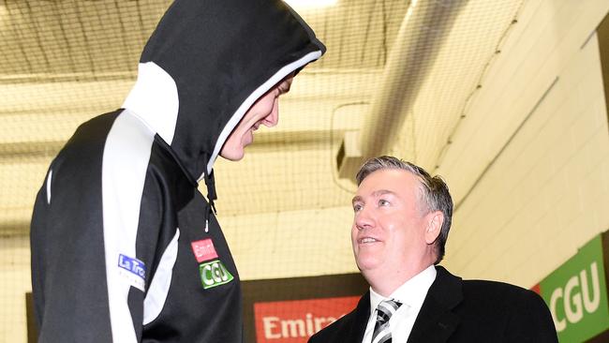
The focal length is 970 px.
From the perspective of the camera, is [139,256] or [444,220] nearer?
[139,256]

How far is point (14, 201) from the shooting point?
820 centimetres

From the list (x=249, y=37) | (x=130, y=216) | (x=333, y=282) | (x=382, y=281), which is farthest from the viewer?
(x=333, y=282)

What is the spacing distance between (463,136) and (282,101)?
1.55 m

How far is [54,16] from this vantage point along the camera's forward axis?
6.27 meters

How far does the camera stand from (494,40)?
20.8 ft

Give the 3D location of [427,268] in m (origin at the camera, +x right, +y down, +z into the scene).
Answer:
(0.39, 0.30, 3.02)

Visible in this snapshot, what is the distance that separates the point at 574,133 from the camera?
16.3 ft

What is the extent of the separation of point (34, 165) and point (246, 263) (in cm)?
201

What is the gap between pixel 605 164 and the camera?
178 inches

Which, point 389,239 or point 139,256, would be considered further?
point 389,239

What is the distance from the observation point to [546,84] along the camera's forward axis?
541cm

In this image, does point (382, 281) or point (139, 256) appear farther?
point (382, 281)

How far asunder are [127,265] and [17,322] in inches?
308

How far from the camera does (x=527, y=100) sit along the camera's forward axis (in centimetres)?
575

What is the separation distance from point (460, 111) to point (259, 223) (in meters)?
2.31

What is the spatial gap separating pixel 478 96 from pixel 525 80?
103 cm

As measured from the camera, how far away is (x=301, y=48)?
4.87 ft

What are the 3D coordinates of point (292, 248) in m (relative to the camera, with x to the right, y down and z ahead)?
(-0.10, 0.69, 8.57)

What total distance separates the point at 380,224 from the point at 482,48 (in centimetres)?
364

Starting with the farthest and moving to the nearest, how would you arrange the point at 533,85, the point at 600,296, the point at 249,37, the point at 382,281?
the point at 533,85 → the point at 600,296 → the point at 382,281 → the point at 249,37

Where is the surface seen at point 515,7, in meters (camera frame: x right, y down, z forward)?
(1.30, -1.00, 5.94)

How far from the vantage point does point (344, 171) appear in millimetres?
7777
